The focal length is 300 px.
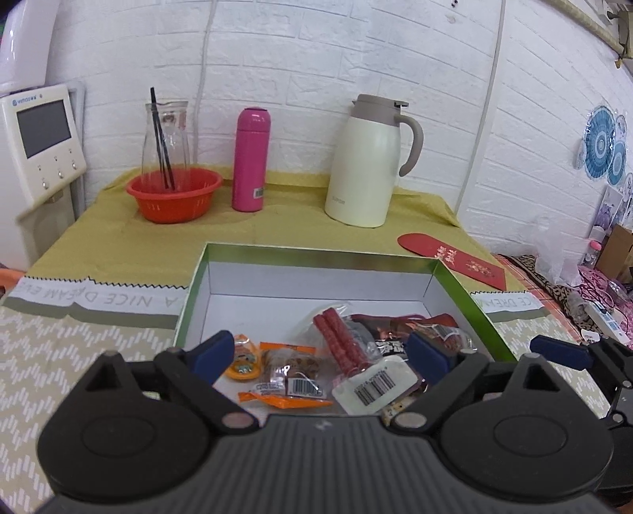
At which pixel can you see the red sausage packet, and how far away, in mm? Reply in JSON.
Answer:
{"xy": [340, 340], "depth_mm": 220}

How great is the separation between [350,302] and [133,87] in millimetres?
595

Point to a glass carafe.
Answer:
[176,148]

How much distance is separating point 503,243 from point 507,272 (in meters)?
0.393

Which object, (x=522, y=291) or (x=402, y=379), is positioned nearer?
(x=402, y=379)

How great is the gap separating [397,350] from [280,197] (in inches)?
18.28

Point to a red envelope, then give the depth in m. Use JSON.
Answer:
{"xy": [451, 257], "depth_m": 0.518}

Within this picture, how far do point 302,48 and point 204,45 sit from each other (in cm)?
19.7

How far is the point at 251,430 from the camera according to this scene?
57 millimetres

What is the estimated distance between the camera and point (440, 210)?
67.8 centimetres

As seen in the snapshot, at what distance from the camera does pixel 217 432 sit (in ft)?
0.188

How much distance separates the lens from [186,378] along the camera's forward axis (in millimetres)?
77

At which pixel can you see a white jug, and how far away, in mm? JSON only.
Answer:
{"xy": [368, 162], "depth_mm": 513}

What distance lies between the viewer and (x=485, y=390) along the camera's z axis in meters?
0.077

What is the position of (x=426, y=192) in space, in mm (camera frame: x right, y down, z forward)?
(252, -177, 697)

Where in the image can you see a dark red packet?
(417, 325)

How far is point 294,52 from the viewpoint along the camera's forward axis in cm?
47.3

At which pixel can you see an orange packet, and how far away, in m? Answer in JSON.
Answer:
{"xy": [289, 368], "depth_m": 0.207}

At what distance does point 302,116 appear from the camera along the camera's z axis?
0.550 meters

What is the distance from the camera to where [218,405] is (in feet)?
0.217

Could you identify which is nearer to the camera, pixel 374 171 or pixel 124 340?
pixel 124 340

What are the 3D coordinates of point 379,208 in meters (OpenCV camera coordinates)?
(0.104, -0.106, 0.565)
